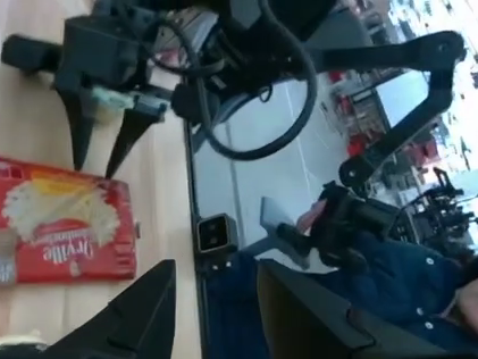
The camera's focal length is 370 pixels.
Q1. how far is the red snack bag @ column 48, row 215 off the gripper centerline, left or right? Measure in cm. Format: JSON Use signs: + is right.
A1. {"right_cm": -12.2}

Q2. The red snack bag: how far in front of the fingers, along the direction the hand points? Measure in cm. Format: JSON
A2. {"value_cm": 17.9}

